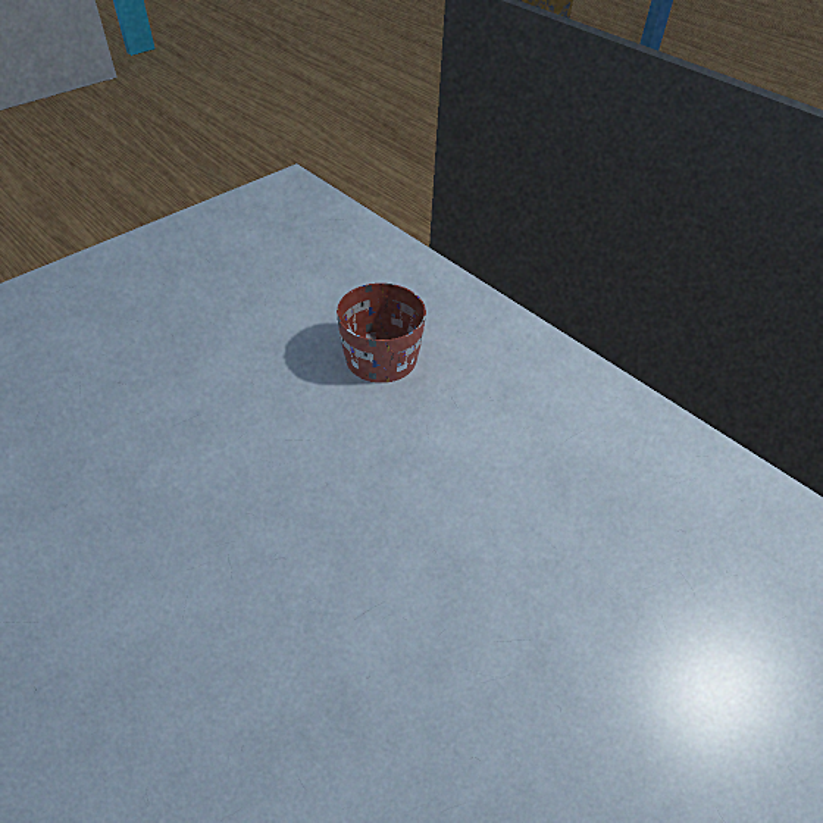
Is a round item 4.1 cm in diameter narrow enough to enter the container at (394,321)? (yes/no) Yes.
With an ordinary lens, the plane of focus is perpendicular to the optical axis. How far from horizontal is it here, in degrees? 42
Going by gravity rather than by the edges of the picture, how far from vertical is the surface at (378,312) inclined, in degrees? 6
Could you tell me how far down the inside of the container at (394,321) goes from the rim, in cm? 6.4
